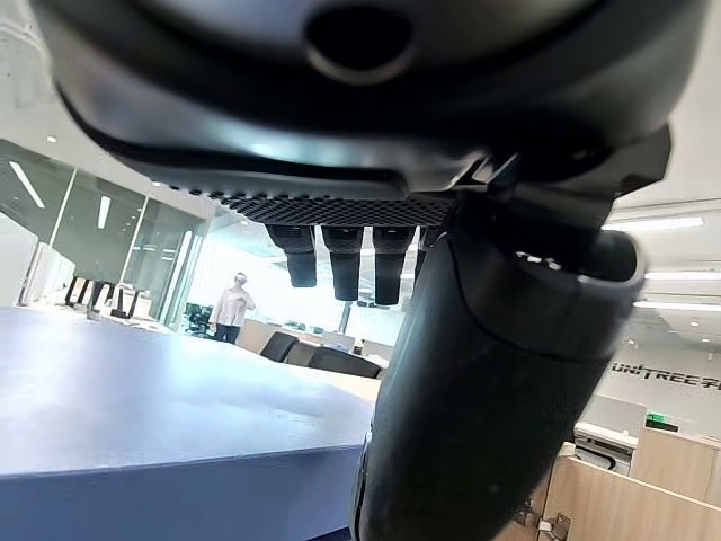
Range to point <557, 209>? Reply in plain English. Answer: The camera's distance to point <557, 209> comes out to 5.3 centimeters.
What's the straight distance from point <480, 397> over to point <97, 397>? Reply in plain English. Answer: The distance separating point <480, 397> and point <97, 397> is roughly 14.3 centimeters.
how far away is point <480, 397> from the camera in this shot
Reply in plain English. Answer: Seen from the camera, point <480, 397> lies at a depth of 6.2 centimeters.
Going by depth from the camera, is point <637, 98> the nearer one relative to point <97, 397>? True or false? Answer: True
Distance of point <498, 395> from the lens? Reply in plain English. Answer: Point <498, 395> is at a depth of 6.1 centimeters.
Of the two, point <174, 505> and point <562, 53>, which one is farther back? Reply in plain English. Answer: Comparing how far point <174, 505> and point <562, 53> are from the camera, the farther is point <174, 505>.
How far from point <174, 505> is point <562, 53>? Reply in plain English. Answer: distance from point <562, 53> to point <174, 505> is roughly 13.0 centimeters
need distance point <637, 98> to point <498, 395>
Reply in plain English. Answer: The estimated distance from point <498, 395> to point <637, 98> is 4.8 centimeters.
